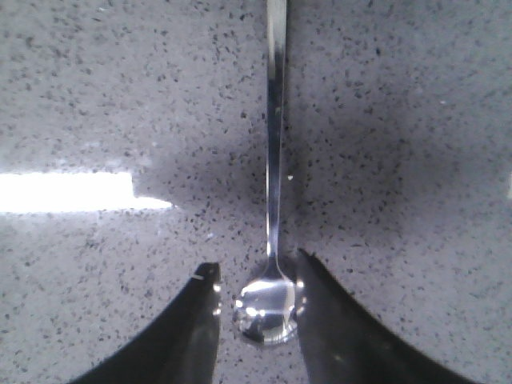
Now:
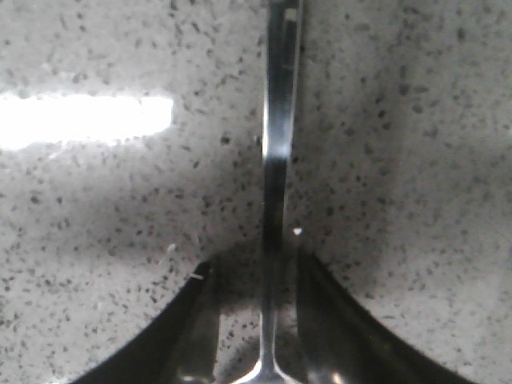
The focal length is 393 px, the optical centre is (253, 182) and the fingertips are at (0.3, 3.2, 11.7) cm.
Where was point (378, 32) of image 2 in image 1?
[330, 51]
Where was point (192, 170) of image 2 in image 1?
[223, 134]
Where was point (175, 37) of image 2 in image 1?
[215, 54]
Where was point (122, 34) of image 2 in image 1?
[187, 53]
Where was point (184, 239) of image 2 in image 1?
[217, 182]
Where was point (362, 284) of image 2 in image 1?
[335, 218]
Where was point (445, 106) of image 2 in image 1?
[375, 94]
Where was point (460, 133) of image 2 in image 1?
[387, 110]
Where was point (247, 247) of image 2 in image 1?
[257, 189]
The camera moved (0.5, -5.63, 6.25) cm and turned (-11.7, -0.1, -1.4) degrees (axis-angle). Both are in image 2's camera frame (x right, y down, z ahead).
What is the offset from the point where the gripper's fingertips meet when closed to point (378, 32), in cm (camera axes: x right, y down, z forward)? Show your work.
In image 1: (330, 51)
Lens distortion: small
Corrected for the turn = (330, 51) rotated by (11.7, 0.1, 1.4) degrees = (343, -44)
Parallax in y = -44 - 32 = -76 px
Pixels from centre = -44 - 182 = -226 px
Depth = (focal length * move down - pixels from centre * move ahead) / parallax = (393 * (-5.63) - (-226) * 6.25) / (-76) = (-2212.59 - (-1412.5)) / (-76) = -800.09 / (-76) = 10.5 cm
Right of the camera = (x - centre x) * depth / focal length = (378 - 253) * 10.5 / 393 = 3.3 cm
Down from the camera = (y - centre y) * depth / focal length = (32 - 182) * 10.5 / 393 = -4.0 cm
From the fingertips = (right, down, depth) - fingertips = (3.3, -4.0, 10.5) - (0.3, 3.2, 11.7) = (3.0, -7.2, -1.2) cm
Between the fingers? no
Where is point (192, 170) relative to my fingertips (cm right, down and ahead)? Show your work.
In image 1: (223, 134)
Lens distortion: small
Corrected for the turn = (223, 134) rotated by (11.7, 0.1, 1.4) degrees = (225, 49)
Parallax in y = 49 - 170 = -121 px
Pixels from centre = 49 - 182 = -133 px
Depth = (focal length * move down - pixels from centre * move ahead) / parallax = (393 * (-5.63) - (-133) * 6.25) / (-121) = (-2212.59 - (-831.25)) / (-121) = -1381.34 / (-121) = 11.4 cm
Right of the camera = (x - centre x) * depth / focal length = (192 - 253) * 11.4 / 393 = -1.8 cm
Down from the camera = (y - centre y) * depth / focal length = (170 - 182) * 11.4 / 393 = -0.3 cm
From the fingertips = (right, down, depth) - fingertips = (-1.8, -0.3, 11.4) - (0.3, 3.2, 11.7) = (-2.1, -3.5, -0.3) cm
Between the fingers? no
